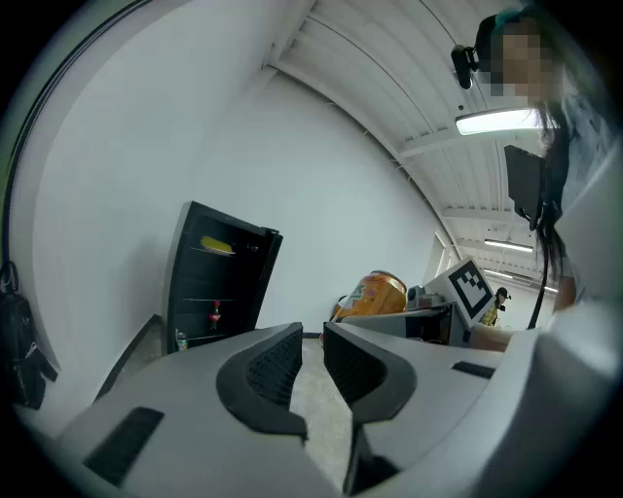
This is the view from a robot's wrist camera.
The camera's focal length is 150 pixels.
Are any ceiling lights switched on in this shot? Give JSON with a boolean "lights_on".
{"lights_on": true}

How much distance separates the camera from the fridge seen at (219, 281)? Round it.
~76 centimetres

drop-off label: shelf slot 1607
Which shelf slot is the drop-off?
Slot 1607

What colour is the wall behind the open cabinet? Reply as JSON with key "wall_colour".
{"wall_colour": "white"}

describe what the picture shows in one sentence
A fisheye view past two dark gripper jaws shows an open black fridge-like cabinet against a wall, an orange can near a box, a black-and-white square marker, and a person with a blurred face at the upper right.

